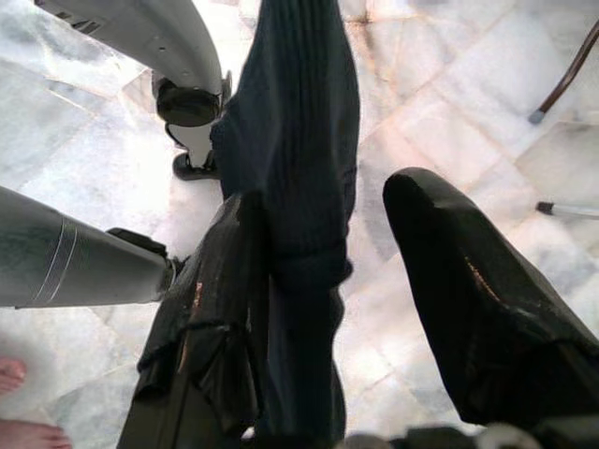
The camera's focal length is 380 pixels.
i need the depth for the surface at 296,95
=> 7.1 centimetres.
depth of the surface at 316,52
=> 6.8 centimetres.
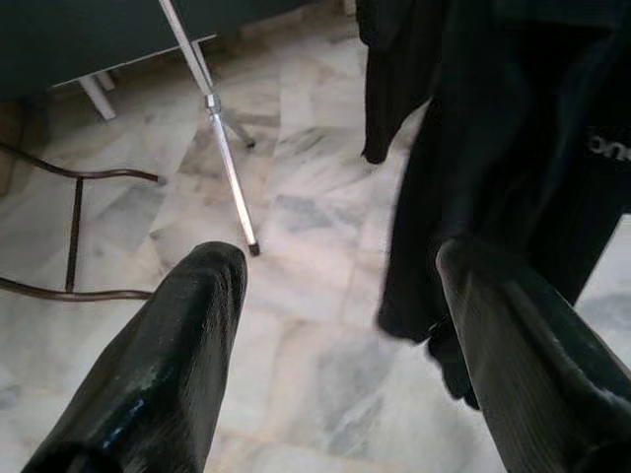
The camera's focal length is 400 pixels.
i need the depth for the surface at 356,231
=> 94.8 centimetres.
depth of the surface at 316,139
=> 119.2 centimetres.
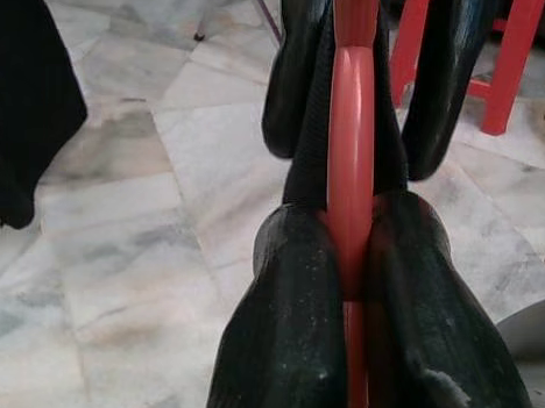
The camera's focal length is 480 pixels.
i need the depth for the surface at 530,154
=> 108.9 centimetres.
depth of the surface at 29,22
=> 94.3 centimetres.
